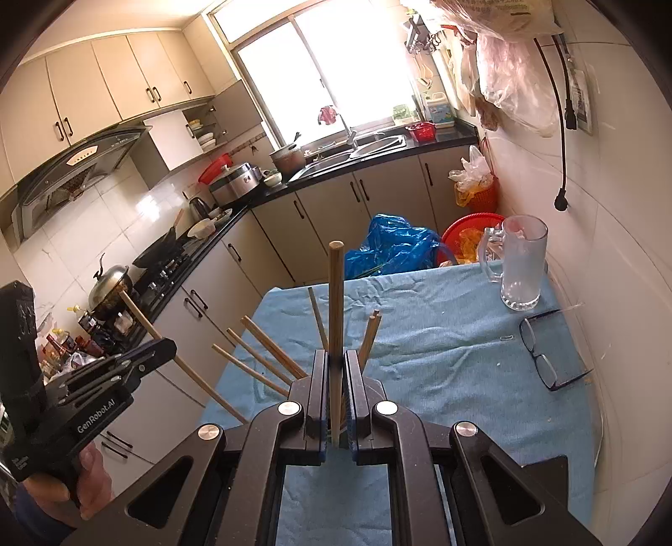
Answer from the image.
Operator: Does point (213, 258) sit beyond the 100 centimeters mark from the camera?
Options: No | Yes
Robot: Yes
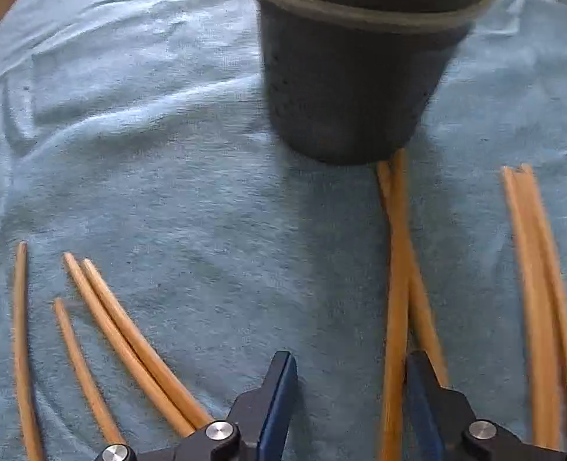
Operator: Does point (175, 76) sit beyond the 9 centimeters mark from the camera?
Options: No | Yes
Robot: Yes
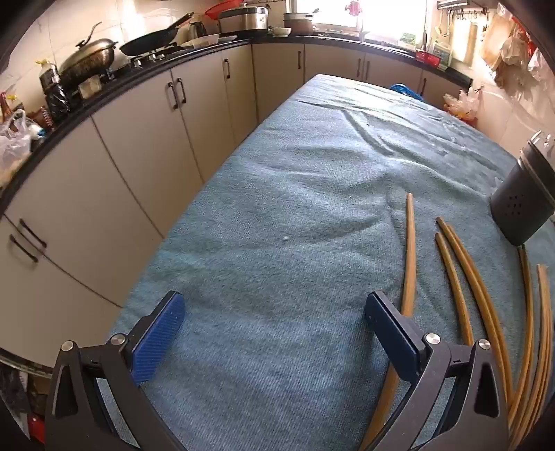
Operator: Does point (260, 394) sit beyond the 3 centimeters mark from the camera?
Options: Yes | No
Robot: Yes
